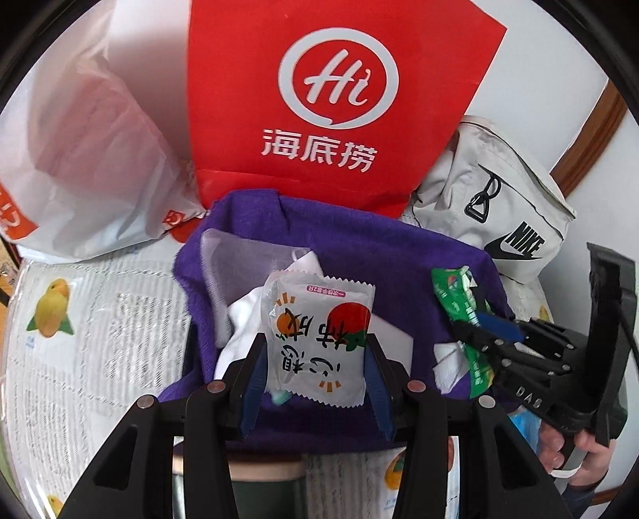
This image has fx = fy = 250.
Please estimate how far the red paper bag at (332, 100) lies from the white snack packet at (318, 335). 160mm.
Tell me how far into the scene point (336, 363) sits, measured from the camera. 109mm.
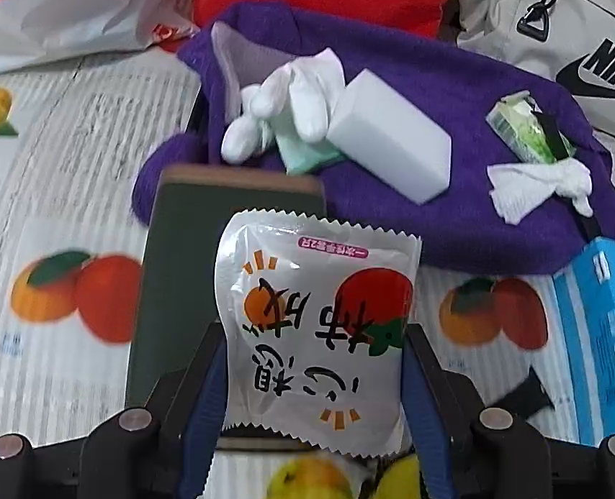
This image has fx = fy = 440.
Please estimate how far the white sponge block at (390, 134) lies from the green tissue packet at (523, 123). 157mm.
Tell me how far into the scene the white snack packet at (318, 335) sits, measured from the camera. 113mm.
